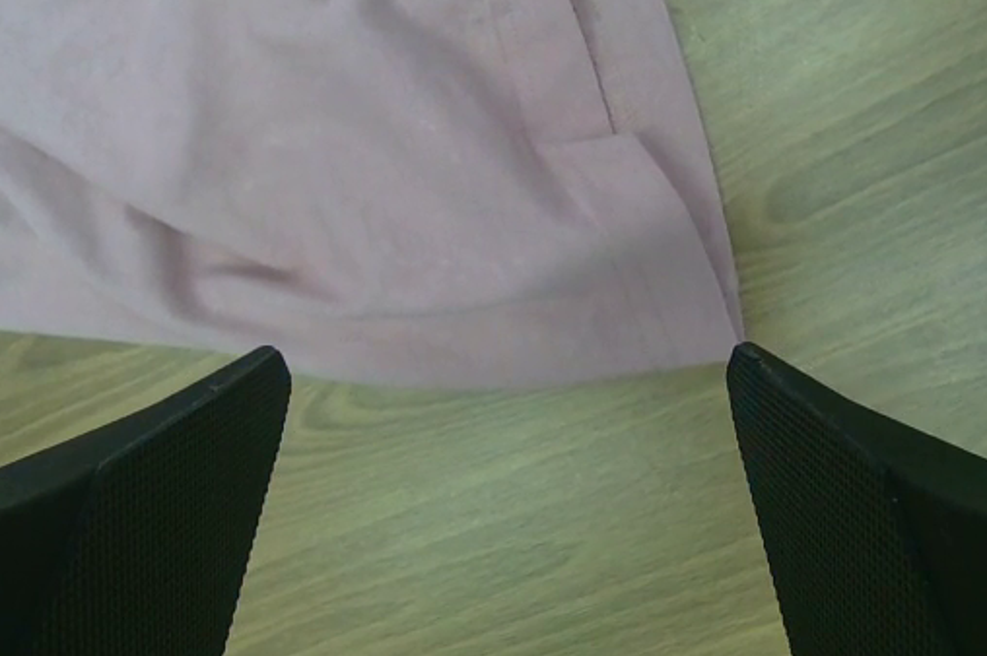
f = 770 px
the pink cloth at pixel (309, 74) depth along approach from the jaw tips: 5.1 inches.
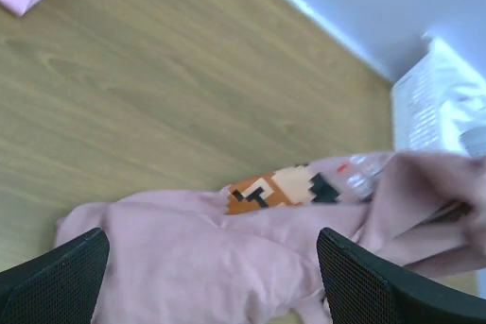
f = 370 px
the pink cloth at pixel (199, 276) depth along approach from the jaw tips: 2.6 inches.
